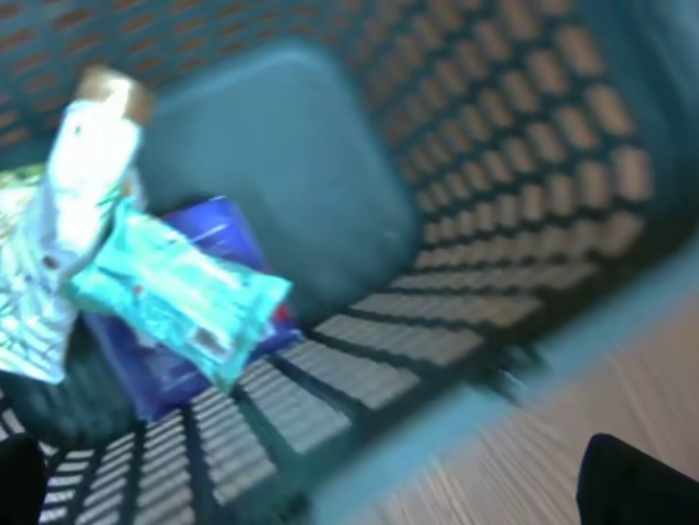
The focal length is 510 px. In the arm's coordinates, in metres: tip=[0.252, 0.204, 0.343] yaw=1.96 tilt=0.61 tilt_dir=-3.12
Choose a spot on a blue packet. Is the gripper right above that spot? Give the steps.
Blue packet: pixel (198, 353)
Going straight down, the gripper lands at: (208, 374)
Error right in the image ≈ -0.007 m
Error up in the image ≈ 0.014 m
Image right, in the arm's axes = (cos(yaw), sin(yaw)) = (cos(1.96), sin(1.96)) = (-0.379, 0.925)
Image up, in the arm's axes = (-sin(yaw), cos(yaw)) = (-0.925, -0.379)
Move = error right × image right + error up × image up = -0.007 × (-0.379, 0.925) + 0.014 × (-0.925, -0.379) = (-0.010, -0.012) m
Goal = tip + move = (0.252, 0.204) + (-0.010, -0.012) = (0.242, 0.192) m
Length of the move = √((-0.010)² + (-0.012)²) = 0.016 m
Lined up (within 0.02 m)? 0.016 < 0.02, so yes
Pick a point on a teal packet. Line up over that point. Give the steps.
Teal packet: pixel (184, 290)
Going straight down, the gripper lands at: (208, 374)
Error right in the image ≈ -0.018 m
Error up in the image ≈ 0.055 m
Image right, in the arm's axes = (cos(yaw), sin(yaw)) = (cos(1.96), sin(1.96)) = (-0.379, 0.925)
Image up, in the arm's axes = (-sin(yaw), cos(yaw)) = (-0.925, -0.379)
Move = error right × image right + error up × image up = -0.018 × (-0.379, 0.925) + 0.055 × (-0.925, -0.379) = (-0.044, -0.037) m
Goal = tip + move = (0.252, 0.204) + (-0.044, -0.037) = (0.208, 0.167) m
Length of the move = √((-0.044)² + (-0.037)²) = 0.057 m
Already lined up (within 0.02 m)? 0.057 ≥ 0.02, so no
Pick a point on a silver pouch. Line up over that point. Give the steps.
Silver pouch: pixel (50, 235)
Going straight down, the gripper lands at: (208, 374)
Error right in the image ≈ -0.102 m
Error up in the image ≈ 0.087 m
Image right, in the arm's axes = (cos(yaw), sin(yaw)) = (cos(1.96), sin(1.96)) = (-0.379, 0.925)
Image up, in the arm's axes = (-sin(yaw), cos(yaw)) = (-0.925, -0.379)
Move = error right × image right + error up × image up = -0.102 × (-0.379, 0.925) + 0.087 × (-0.925, -0.379) = (-0.042, -0.127) m
Goal = tip + move = (0.252, 0.204) + (-0.042, -0.127) = (0.210, 0.077) m
Length of the move = √((-0.042)² + (-0.127)²) = 0.134 m
Already lined up (within 0.02 m)? 0.134 ≥ 0.02, so no
